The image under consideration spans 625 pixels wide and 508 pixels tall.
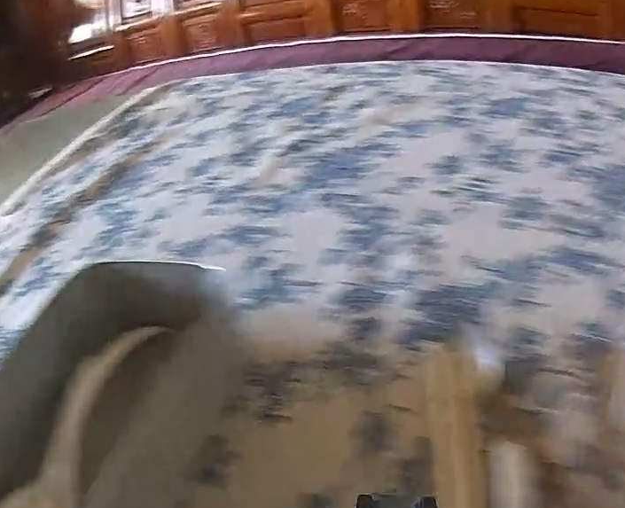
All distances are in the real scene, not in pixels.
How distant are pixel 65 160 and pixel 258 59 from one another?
0.71m

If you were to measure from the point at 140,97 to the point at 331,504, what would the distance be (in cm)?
74.9

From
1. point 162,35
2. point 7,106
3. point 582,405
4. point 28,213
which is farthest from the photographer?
point 7,106

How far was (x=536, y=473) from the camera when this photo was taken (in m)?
0.20

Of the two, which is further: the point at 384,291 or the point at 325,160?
the point at 325,160

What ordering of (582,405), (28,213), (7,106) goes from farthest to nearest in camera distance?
(7,106), (28,213), (582,405)

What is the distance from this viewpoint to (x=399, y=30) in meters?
1.26

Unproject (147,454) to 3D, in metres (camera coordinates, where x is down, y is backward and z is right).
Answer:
(0.078, -0.207, -0.070)

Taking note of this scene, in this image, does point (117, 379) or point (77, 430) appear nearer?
point (77, 430)

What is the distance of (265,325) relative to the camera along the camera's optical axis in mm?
318

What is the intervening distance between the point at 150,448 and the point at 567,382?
0.20 m

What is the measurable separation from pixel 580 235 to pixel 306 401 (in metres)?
0.21

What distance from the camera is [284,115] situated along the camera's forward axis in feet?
1.92

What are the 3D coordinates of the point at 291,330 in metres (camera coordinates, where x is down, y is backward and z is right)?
(0.043, -0.310, -0.012)

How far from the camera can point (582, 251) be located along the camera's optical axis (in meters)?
0.31

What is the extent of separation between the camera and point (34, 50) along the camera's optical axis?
178.3cm

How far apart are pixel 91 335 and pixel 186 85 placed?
55.7 cm

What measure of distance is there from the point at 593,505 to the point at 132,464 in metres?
0.19

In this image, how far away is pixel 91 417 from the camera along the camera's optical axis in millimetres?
288

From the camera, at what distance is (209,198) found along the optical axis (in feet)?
1.50

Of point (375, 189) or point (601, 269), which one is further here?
point (375, 189)

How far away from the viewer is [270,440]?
0.25 m

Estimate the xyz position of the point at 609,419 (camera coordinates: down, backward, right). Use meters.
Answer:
(0.072, -0.216, 0.136)
